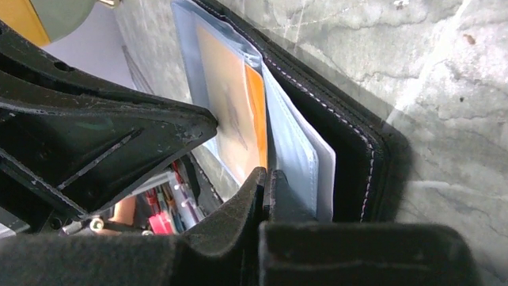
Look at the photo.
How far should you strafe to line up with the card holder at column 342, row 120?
22 millimeters right
